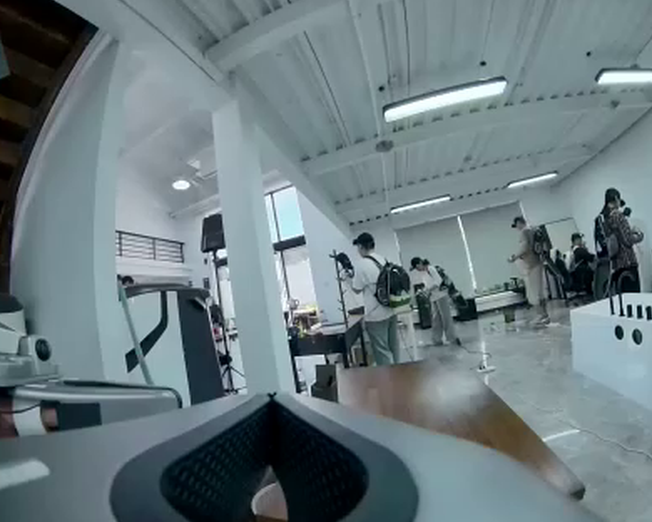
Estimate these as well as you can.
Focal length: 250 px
- For this photo, is the table located at (452, 409) or the spot at pixel (246, 218) closer to the camera?
[A] the spot at pixel (246, 218) [B] the table located at (452, 409)
- B
- Give me the difference in range between the spot at pixel (149, 245) and the spot at pixel (450, 340), the first being farther.
[A] 219 cm [B] 318 cm
- A
- farther from camera: the spot at pixel (254, 365) or the spot at pixel (468, 347)?
[A] the spot at pixel (254, 365) [B] the spot at pixel (468, 347)
- B
- Seen from the camera, which is farther off, the spot at pixel (61, 174) or the spot at pixel (397, 228)?
[A] the spot at pixel (61, 174) [B] the spot at pixel (397, 228)
- B
- Q: distance between the spot at pixel (450, 340) and the table located at (452, 409)?
[A] 649 cm [B] 379 cm
- B
